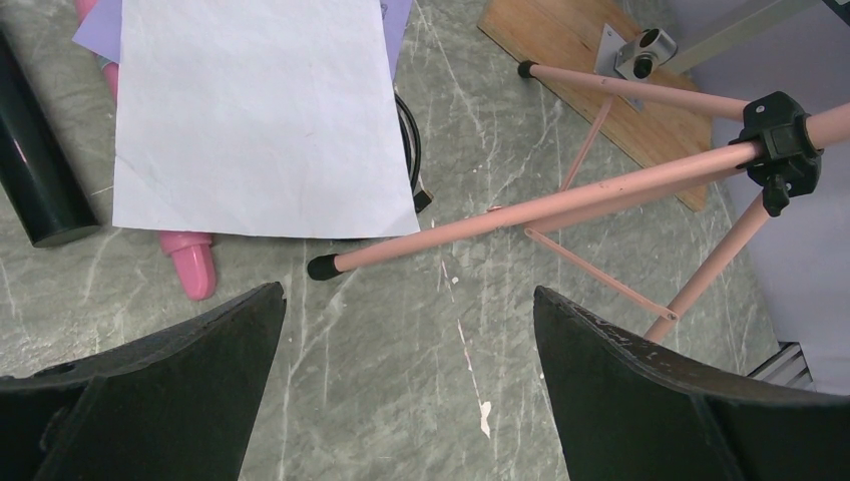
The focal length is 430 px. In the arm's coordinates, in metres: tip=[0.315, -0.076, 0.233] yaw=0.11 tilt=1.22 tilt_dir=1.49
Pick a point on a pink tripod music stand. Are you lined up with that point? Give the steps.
Pink tripod music stand: at (585, 202)
Spot straight below the gripper: (281, 334)
Error right in the picture ≈ 0.145 m
Error up in the picture ≈ 0.079 m
Picture right, in the arm's axes = (cos(yaw), sin(yaw)) = (cos(0.11), sin(0.11)) = (0.994, 0.110)
Picture up, in the arm's axes = (-sin(yaw), cos(yaw)) = (-0.110, 0.994)
Move = error right × picture right + error up × picture up = 0.145 × (0.994, 0.110) + 0.079 × (-0.110, 0.994) = (0.135, 0.094) m
Goal = tip + move = (0.315, -0.076) + (0.135, 0.094) = (0.450, 0.018) m
Distance to move = √(0.135² + 0.094²) = 0.165 m
Lined up (within 0.02 m)? 0.165 ≥ 0.02, so no
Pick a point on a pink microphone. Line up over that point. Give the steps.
Pink microphone: at (184, 246)
Spot straight below the gripper: (281, 334)
Error right in the picture ≈ -0.075 m
Error up in the picture ≈ 0.054 m
Picture right, in the arm's axes = (cos(yaw), sin(yaw)) = (cos(0.11), sin(0.11)) = (0.994, 0.110)
Picture up, in the arm's axes = (-sin(yaw), cos(yaw)) = (-0.110, 0.994)
Move = error right × picture right + error up × picture up = -0.075 × (0.994, 0.110) + 0.054 × (-0.110, 0.994) = (-0.080, 0.045) m
Goal = tip + move = (0.315, -0.076) + (-0.080, 0.045) = (0.235, -0.031) m
Distance to move = √((-0.080)² + 0.045²) = 0.092 m
Lined up before the move (within 0.02 m)? 0.092 ≥ 0.02, so no
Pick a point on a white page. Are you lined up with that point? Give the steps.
White page: at (261, 150)
Spot straight below the gripper: (281, 334)
Error right in the picture ≈ -0.036 m
Error up in the picture ≈ 0.128 m
Picture right, in the arm's axes = (cos(yaw), sin(yaw)) = (cos(0.11), sin(0.11)) = (0.994, 0.110)
Picture up, in the arm's axes = (-sin(yaw), cos(yaw)) = (-0.110, 0.994)
Move = error right × picture right + error up × picture up = -0.036 × (0.994, 0.110) + 0.128 × (-0.110, 0.994) = (-0.050, 0.123) m
Goal = tip + move = (0.315, -0.076) + (-0.050, 0.123) = (0.265, 0.047) m
Distance to move = √((-0.050)² + 0.123²) = 0.133 m
Lined up (within 0.02 m)? 0.133 ≥ 0.02, so no
